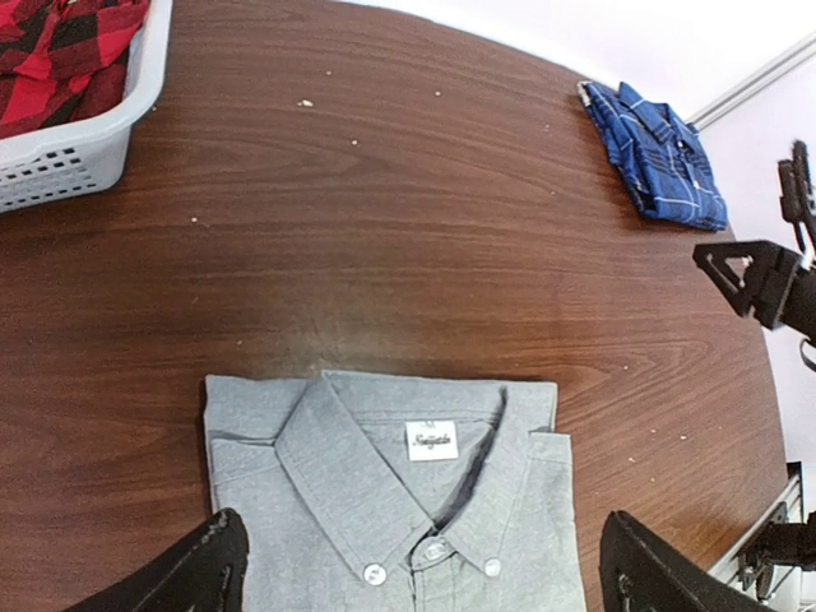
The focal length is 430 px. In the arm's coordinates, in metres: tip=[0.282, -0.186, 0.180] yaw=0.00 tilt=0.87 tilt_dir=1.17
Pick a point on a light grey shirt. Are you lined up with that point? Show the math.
Light grey shirt: pixel (366, 519)
Spot straight below the gripper: (314, 498)
Error right in the picture: about 0.029 m
Error up in the picture: about -0.011 m
Picture right, in the arm's axes = (cos(yaw), sin(yaw)) = (cos(0.00), sin(0.00)) = (1.000, 0.000)
Picture up, in the arm's axes = (-sin(yaw), cos(yaw)) = (0.000, 1.000)
Move = error right * picture right + error up * picture up = 0.029 * (1.000, 0.000) + (-0.011) * (0.000, 1.000) = (0.029, -0.011) m
Goal = tip + move = (0.282, -0.186) + (0.029, -0.011) = (0.311, -0.197) m
Distance to move = sqrt(0.029^2 + (-0.011)^2) = 0.031 m
Lined up (within 0.02 m)? 0.031 >= 0.02, so no
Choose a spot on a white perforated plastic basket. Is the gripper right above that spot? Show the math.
White perforated plastic basket: pixel (69, 160)
Spot straight below the gripper: (314, 498)
Error right in the picture: about -0.165 m
Error up in the picture: about 0.154 m
Picture right, in the arm's axes = (cos(yaw), sin(yaw)) = (cos(0.00), sin(0.00)) = (1.000, 0.000)
Picture up, in the arm's axes = (-sin(yaw), cos(yaw)) = (0.000, 1.000)
Move = error right * picture right + error up * picture up = -0.165 * (1.000, 0.000) + 0.154 * (0.000, 1.000) = (-0.165, 0.154) m
Goal = tip + move = (0.282, -0.186) + (-0.165, 0.154) = (0.117, -0.032) m
Distance to move = sqrt((-0.165)^2 + 0.154^2) = 0.226 m
Lined up (within 0.02 m)? 0.226 >= 0.02, so no
